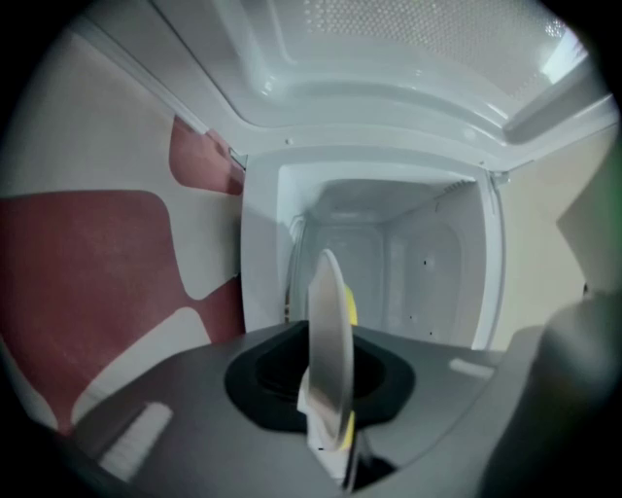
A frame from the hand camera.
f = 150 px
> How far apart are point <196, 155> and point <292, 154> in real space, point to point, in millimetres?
63 millimetres or so.
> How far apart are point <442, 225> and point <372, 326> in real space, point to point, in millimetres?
301 millimetres or so.
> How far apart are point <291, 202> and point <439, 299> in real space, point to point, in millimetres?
233 millimetres or so.
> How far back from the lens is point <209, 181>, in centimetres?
The depth is 8.1 centimetres.
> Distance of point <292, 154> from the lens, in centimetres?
9.3 centimetres or so.
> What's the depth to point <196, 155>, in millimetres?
Somewhere near 66 millimetres.
